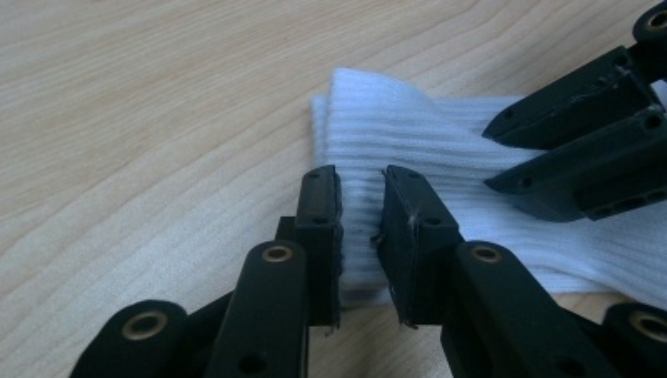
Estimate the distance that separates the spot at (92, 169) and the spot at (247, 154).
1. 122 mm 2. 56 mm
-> 2
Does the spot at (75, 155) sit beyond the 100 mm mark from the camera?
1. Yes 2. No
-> 1
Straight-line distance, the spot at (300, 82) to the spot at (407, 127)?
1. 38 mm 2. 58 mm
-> 2
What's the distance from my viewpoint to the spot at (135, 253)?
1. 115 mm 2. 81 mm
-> 1
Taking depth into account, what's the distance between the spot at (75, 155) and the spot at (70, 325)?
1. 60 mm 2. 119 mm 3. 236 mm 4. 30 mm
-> 1
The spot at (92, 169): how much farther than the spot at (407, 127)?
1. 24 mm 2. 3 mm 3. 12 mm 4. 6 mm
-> 1
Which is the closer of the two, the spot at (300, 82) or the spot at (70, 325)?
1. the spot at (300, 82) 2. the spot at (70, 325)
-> 2
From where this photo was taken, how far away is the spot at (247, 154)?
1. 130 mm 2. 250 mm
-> 1
